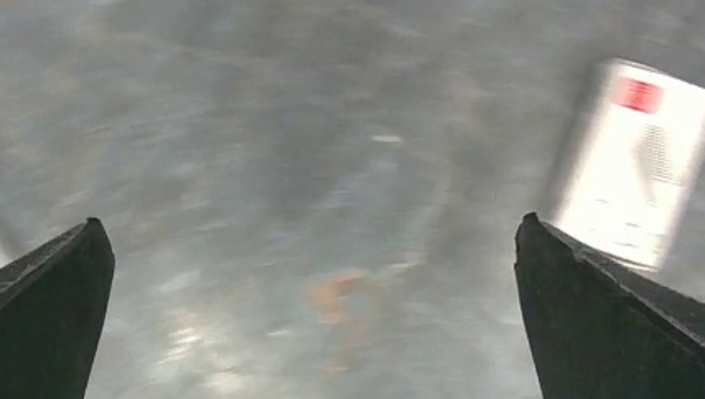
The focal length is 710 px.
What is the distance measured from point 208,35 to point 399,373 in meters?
0.127

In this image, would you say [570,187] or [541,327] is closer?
[541,327]

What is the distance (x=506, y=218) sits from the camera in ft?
0.755

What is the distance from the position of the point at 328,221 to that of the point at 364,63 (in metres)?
0.052

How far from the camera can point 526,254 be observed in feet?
0.477

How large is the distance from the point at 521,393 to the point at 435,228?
6.0cm

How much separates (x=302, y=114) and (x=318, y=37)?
0.025 metres

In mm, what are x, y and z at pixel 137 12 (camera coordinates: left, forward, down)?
(71, 228, -61)

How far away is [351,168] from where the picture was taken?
23.1 centimetres

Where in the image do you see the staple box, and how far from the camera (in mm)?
(633,165), 211 mm

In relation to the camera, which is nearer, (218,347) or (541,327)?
(541,327)

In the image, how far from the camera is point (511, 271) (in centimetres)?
23.2

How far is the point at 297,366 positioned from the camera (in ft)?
0.785

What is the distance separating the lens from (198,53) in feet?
0.749

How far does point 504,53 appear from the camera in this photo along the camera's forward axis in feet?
0.735

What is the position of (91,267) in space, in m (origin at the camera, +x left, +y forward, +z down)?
(0.050, 0.134, 0.013)

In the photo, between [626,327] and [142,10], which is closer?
[626,327]

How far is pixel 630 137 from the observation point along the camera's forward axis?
0.690 feet
